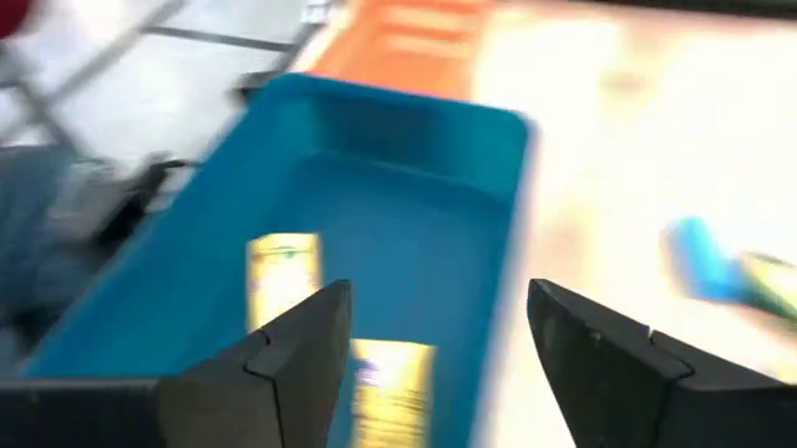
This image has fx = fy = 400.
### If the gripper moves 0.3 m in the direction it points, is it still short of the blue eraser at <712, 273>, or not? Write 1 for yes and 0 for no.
0

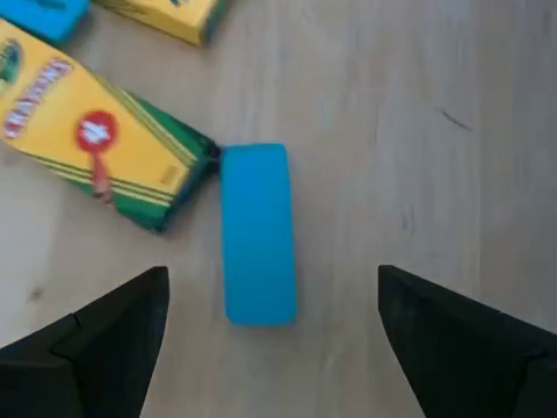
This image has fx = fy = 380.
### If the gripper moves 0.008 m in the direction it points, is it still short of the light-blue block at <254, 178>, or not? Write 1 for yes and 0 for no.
1

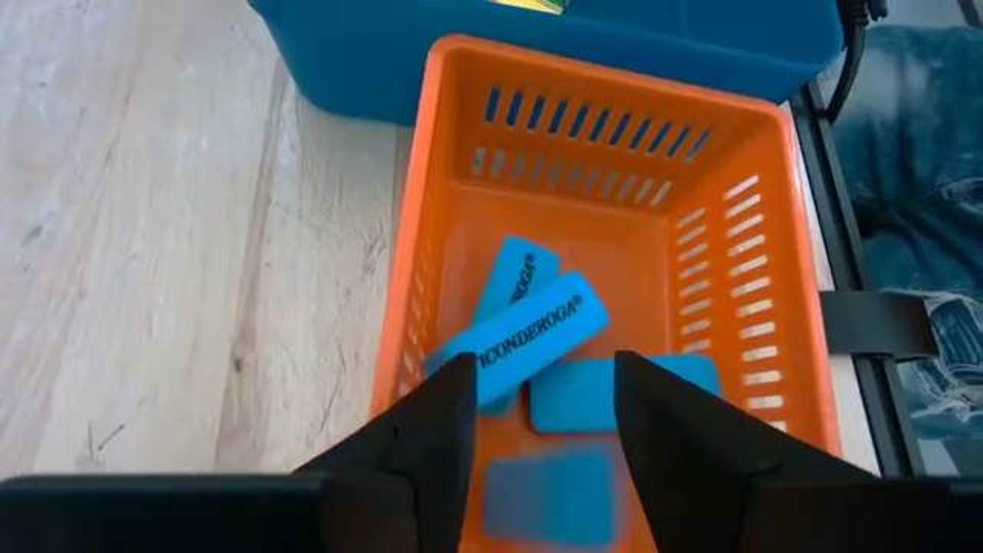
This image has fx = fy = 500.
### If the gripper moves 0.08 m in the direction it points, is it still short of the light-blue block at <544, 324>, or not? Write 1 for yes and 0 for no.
0

